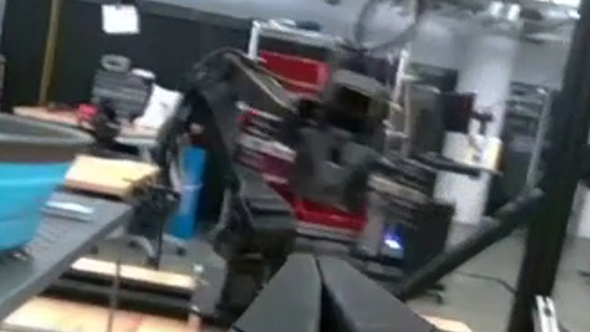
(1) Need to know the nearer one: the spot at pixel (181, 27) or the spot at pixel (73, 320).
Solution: the spot at pixel (73, 320)
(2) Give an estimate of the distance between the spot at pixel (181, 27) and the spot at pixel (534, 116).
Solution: 2.9 meters
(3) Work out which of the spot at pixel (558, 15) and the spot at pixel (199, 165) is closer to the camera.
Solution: the spot at pixel (199, 165)
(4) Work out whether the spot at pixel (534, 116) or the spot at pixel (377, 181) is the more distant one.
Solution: the spot at pixel (534, 116)
